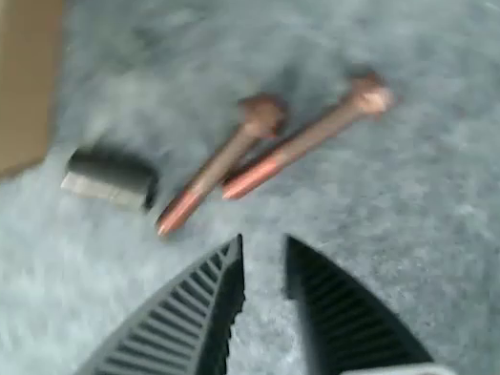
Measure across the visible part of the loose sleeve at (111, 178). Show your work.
Real size ≈ 2.1 cm
Edge pixels: (105, 198), (122, 148)
Size in the image = √((122 − 105)² + (198 − 148)²) = 53 px
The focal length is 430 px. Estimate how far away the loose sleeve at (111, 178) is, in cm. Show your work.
Distance = focal length × real size ÷ size in the image = 430 × 2.1 ÷ 53 = 17.0 cm
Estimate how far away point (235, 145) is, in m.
0.158
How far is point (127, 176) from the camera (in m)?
0.166
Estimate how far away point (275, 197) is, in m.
0.173
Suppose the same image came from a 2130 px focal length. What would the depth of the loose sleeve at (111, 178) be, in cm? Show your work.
Distance = focal length × real size ÷ size in the image = 2130 × 2.1 ÷ 53 = 84.4 cm
